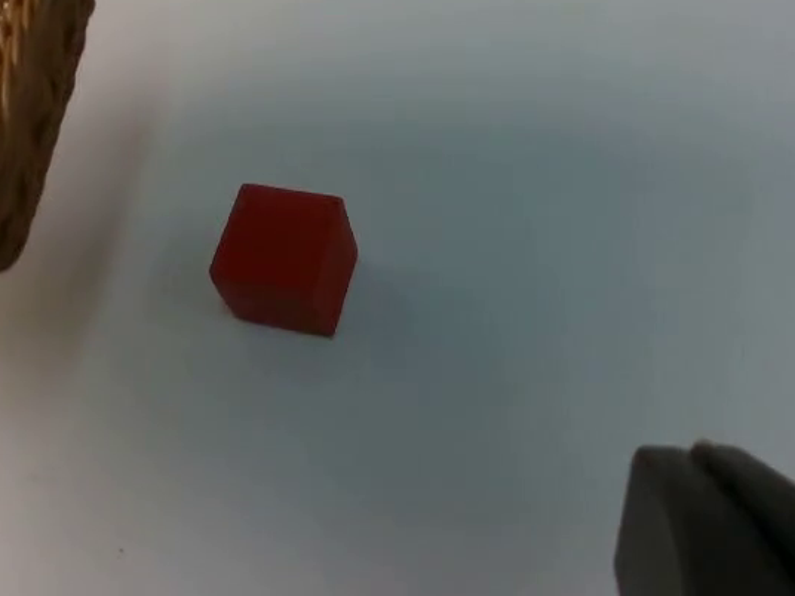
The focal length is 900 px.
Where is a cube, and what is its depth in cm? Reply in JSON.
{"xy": [284, 260], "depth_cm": 39.3}
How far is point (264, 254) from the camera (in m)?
0.396
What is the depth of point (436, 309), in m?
0.422
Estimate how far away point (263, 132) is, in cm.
49.4
